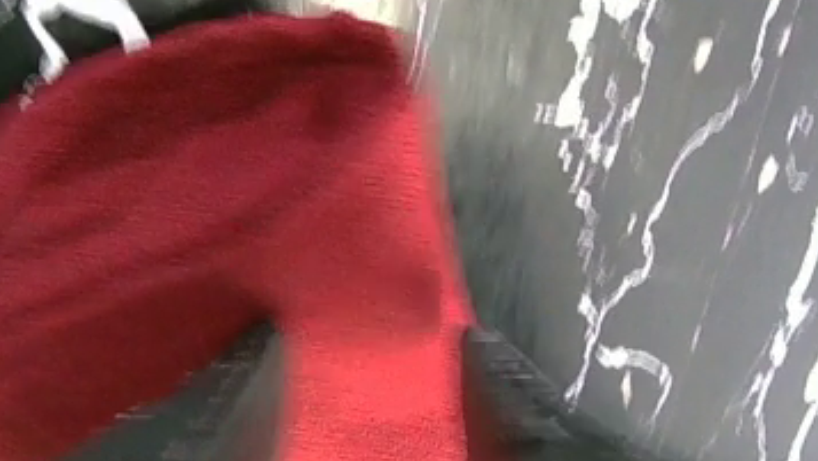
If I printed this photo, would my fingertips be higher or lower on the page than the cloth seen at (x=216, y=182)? Lower
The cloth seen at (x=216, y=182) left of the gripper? Yes
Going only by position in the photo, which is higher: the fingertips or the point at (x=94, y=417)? The fingertips
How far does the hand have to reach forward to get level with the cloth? 0.005 m
